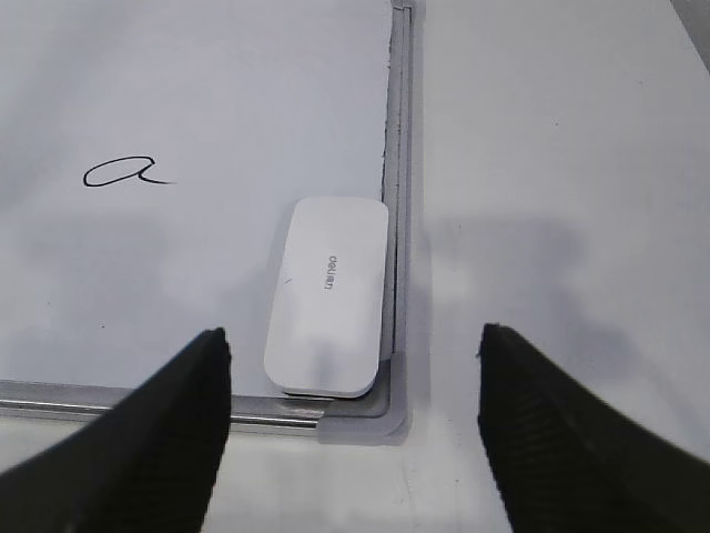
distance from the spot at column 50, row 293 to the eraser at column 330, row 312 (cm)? The distance is about 19.0 cm.
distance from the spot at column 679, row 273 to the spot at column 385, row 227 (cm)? The distance is about 19.6 cm.
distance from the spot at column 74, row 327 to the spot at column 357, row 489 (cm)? The distance is about 19.8 cm.
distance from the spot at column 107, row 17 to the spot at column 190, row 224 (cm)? The distance is about 29.3 cm.
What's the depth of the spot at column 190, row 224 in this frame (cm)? It's 38.5 cm away.
